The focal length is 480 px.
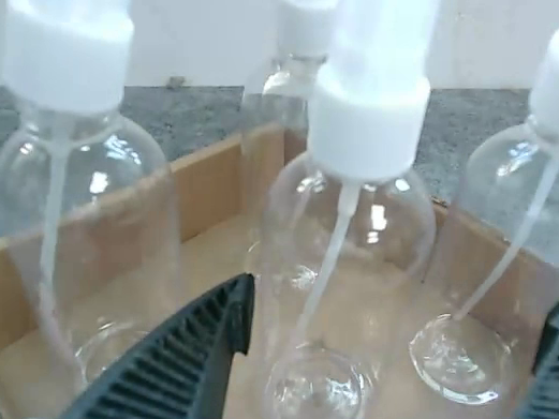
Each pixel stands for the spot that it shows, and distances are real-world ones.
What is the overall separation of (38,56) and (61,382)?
0.393 ft

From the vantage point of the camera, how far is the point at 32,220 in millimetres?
111

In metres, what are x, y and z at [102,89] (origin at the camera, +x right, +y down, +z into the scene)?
(-0.035, -0.024, 0.096)

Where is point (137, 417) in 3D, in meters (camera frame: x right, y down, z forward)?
(-0.023, 0.033, 0.079)

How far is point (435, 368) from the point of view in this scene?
0.584ft

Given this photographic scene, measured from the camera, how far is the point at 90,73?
9.3 centimetres

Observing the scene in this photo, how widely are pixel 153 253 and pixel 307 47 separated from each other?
0.069 metres

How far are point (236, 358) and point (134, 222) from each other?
0.083 meters

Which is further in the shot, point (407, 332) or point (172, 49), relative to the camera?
point (172, 49)

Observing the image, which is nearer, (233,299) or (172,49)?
(233,299)

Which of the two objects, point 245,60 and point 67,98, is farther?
point 245,60

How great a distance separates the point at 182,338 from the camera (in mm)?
94

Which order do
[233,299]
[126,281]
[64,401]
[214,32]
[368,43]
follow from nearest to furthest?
1. [368,43]
2. [233,299]
3. [126,281]
4. [64,401]
5. [214,32]

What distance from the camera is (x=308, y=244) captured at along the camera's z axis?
0.369 ft

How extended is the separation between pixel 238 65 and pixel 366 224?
0.256 m

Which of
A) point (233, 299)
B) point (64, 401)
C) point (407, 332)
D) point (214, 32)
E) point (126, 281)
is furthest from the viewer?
point (214, 32)

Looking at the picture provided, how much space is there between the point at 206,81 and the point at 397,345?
232 millimetres

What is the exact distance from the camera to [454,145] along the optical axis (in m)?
0.296

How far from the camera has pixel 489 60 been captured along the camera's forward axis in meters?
0.348

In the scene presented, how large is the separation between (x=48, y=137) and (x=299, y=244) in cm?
5.9

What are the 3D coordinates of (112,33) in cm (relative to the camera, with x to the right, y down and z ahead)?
(-3.1, -3.3, 9.1)

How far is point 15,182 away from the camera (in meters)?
0.109

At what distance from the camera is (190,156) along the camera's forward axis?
0.203 meters
